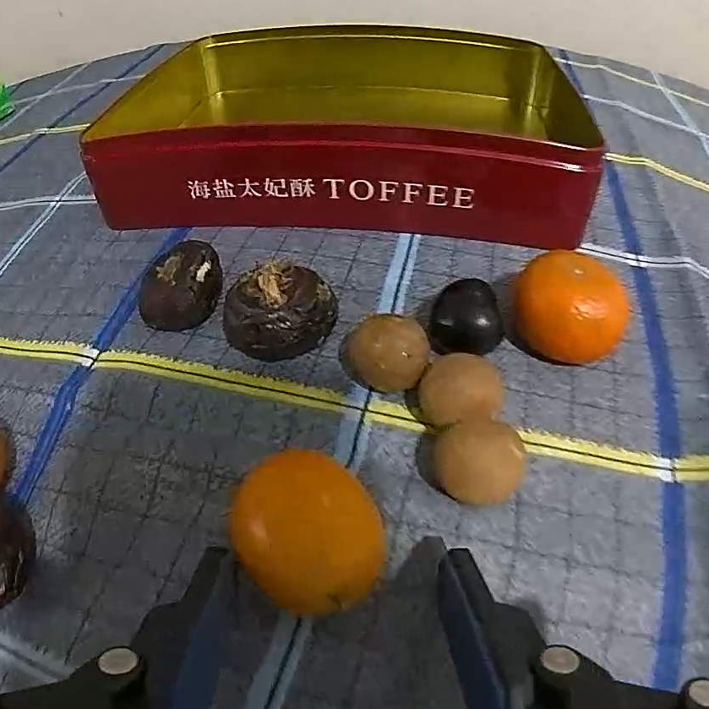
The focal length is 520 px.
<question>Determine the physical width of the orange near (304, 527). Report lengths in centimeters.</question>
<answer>roughly 4.1 cm</answer>
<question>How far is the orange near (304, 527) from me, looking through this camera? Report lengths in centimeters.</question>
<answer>The camera is 11.3 cm from the orange near (304, 527).</answer>
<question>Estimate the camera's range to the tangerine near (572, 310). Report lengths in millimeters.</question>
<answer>That's 150 mm.</answer>
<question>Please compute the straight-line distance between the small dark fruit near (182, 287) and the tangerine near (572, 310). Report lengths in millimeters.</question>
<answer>131 mm or so.</answer>
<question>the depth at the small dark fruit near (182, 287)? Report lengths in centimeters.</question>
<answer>17.1 cm.</answer>
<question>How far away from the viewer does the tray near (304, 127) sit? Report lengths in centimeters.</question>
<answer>That's 17.6 cm.</answer>
